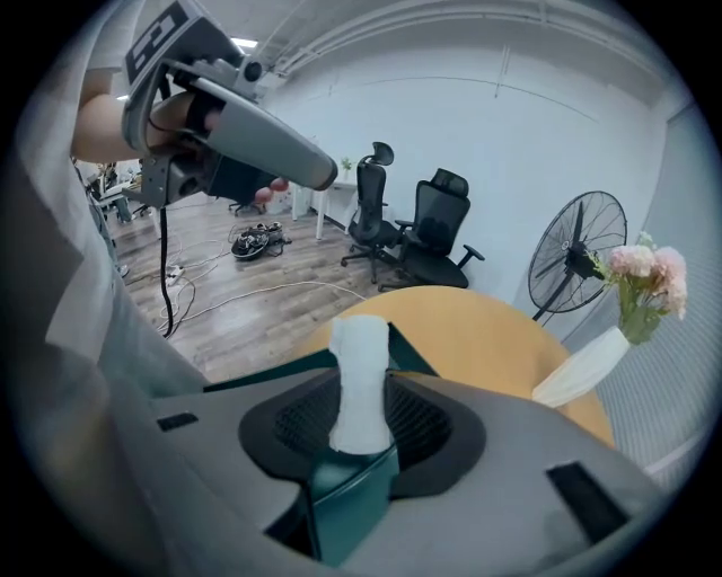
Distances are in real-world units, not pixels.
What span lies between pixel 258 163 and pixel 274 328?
119.2 cm

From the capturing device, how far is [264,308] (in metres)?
1.178

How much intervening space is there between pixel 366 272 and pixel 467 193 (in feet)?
4.152

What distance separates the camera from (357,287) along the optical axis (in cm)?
164.0

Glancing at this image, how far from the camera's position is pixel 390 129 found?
1.556 metres

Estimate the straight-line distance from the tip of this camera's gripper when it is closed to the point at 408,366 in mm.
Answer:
157

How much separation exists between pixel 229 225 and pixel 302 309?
1884 mm

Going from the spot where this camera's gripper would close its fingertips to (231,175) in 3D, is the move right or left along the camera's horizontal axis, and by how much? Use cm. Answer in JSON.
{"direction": "left", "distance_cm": 9.1}

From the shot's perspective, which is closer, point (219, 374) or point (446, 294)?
point (446, 294)

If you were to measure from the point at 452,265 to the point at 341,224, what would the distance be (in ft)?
6.138

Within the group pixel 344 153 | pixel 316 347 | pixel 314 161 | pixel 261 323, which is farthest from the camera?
pixel 344 153

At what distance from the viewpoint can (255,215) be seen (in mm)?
2445

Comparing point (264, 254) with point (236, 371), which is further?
point (264, 254)

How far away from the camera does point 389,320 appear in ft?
1.069

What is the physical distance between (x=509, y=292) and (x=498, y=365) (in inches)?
58.00

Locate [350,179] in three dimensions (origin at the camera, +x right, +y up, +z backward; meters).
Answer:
(-0.142, 1.432, -2.101)

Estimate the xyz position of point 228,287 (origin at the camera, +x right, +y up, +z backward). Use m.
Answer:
(-1.097, -0.024, -1.210)

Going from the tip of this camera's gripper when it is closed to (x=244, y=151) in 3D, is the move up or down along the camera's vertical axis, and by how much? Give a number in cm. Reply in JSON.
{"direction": "up", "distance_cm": 12.4}

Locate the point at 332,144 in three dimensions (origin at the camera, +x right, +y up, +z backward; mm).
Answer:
(-457, 2253, -2266)

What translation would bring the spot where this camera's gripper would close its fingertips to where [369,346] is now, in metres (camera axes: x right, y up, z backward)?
(0.013, 0.010, -0.007)

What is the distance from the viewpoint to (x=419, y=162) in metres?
1.509

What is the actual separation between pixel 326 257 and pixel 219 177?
73.73 inches

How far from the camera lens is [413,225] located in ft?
4.704

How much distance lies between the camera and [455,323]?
35.7cm

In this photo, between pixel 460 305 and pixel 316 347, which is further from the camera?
pixel 460 305

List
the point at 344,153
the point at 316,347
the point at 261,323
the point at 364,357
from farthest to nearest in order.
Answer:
the point at 344,153, the point at 261,323, the point at 316,347, the point at 364,357

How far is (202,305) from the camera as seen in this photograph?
3.308 ft
